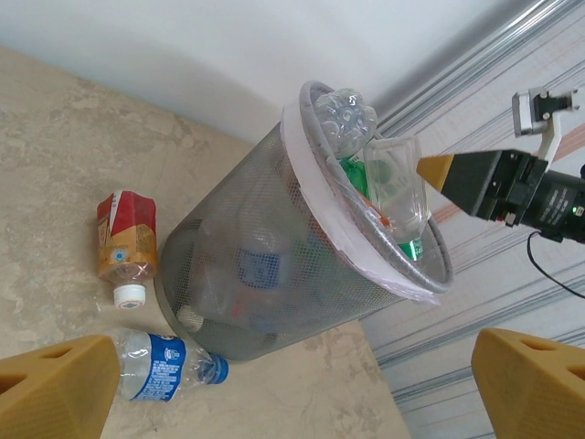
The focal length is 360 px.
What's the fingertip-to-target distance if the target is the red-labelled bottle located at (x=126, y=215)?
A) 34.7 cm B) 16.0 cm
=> A) 34.7 cm
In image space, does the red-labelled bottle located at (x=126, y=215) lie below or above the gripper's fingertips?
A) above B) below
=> A) above
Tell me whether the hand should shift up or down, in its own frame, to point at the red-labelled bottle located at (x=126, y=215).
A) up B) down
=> B) down
